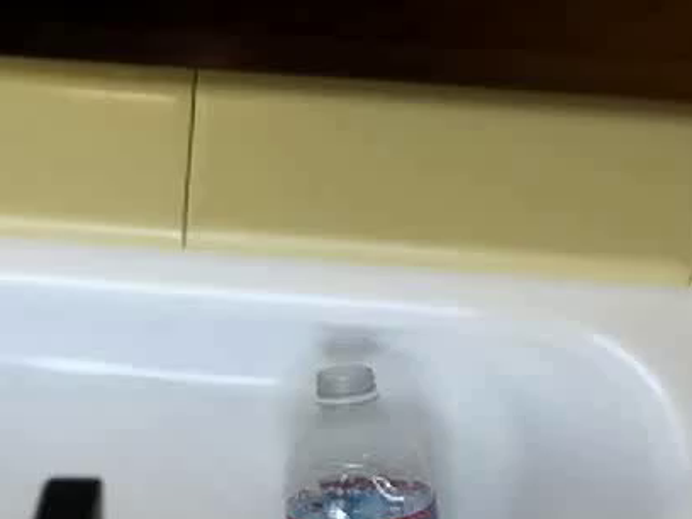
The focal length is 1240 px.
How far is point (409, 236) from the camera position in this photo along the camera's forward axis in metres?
0.396

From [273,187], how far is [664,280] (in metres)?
0.125

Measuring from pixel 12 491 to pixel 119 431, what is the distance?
0.199 ft

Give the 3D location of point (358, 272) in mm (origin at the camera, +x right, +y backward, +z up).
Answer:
(4, -408, -5)

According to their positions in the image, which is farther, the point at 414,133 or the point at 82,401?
the point at 82,401

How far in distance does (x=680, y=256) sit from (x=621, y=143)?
4.0cm

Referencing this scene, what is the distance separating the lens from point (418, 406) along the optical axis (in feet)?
1.861

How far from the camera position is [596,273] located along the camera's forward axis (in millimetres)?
403

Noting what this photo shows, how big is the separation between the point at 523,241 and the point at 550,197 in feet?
0.051

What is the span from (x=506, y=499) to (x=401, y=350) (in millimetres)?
84

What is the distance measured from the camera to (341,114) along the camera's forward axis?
0.392m

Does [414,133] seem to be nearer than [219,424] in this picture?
Yes

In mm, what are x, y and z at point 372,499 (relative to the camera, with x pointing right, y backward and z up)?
(12, -550, -107)

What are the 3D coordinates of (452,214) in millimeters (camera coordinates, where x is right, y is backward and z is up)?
(32, -397, 13)

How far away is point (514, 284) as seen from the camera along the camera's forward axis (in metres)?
0.414

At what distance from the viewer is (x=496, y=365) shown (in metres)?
0.555

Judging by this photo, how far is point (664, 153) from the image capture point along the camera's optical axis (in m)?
0.400

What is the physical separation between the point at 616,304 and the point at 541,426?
0.135 m

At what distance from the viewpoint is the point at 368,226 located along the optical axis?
395 mm

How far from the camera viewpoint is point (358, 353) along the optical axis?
0.562 meters
